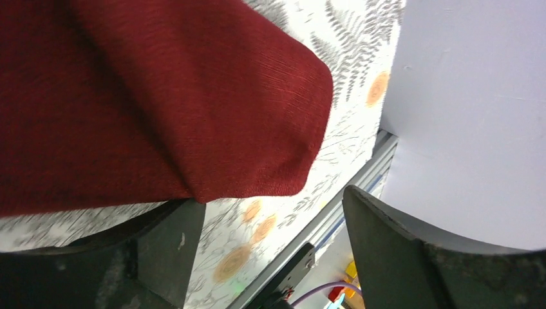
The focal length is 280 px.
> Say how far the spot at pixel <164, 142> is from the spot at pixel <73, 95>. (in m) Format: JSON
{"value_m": 0.033}
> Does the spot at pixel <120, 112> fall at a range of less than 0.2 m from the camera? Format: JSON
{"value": true}
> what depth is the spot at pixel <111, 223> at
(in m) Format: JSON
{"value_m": 0.128}
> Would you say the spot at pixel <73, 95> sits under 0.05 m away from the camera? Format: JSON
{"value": false}
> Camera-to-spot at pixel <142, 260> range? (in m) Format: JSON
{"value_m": 0.081}
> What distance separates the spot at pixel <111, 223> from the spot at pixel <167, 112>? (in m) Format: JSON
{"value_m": 0.064}
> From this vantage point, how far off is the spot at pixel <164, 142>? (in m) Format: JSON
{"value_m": 0.110}
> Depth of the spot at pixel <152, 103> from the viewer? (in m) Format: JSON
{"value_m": 0.100}
